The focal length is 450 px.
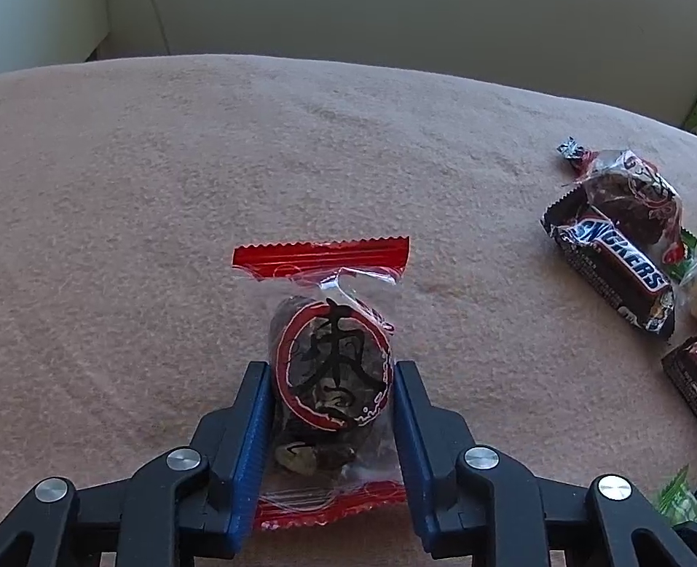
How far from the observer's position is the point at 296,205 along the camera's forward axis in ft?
0.585

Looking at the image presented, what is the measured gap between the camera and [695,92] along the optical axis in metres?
0.708

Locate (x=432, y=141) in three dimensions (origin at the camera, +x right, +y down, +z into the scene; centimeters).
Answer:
(4.4, -7.3, 22.1)

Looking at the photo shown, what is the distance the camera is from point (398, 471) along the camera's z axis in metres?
0.109

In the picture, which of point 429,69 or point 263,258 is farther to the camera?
point 429,69

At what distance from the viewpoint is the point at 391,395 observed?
0.367ft

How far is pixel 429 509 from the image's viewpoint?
0.073 metres

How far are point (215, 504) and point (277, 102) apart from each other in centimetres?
20.3

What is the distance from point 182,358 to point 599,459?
142mm

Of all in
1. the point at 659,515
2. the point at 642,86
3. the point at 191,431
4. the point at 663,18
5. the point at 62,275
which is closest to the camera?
the point at 659,515

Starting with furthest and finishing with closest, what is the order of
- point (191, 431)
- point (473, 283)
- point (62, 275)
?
1. point (473, 283)
2. point (62, 275)
3. point (191, 431)

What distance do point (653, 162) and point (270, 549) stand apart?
0.327 m

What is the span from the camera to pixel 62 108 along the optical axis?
0.657ft

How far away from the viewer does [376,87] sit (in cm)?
24.7

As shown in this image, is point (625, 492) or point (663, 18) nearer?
point (625, 492)

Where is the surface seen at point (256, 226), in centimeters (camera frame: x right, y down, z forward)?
(-3.5, -2.2, 16.8)

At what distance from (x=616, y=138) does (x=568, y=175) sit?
0.294 ft

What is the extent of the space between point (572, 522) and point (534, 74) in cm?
78.9

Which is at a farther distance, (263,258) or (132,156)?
(132,156)

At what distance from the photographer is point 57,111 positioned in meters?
0.198

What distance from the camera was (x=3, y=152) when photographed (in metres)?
0.174

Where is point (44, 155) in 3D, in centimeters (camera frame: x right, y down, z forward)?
(-14.9, -6.1, 17.6)

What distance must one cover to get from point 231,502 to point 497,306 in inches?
4.84
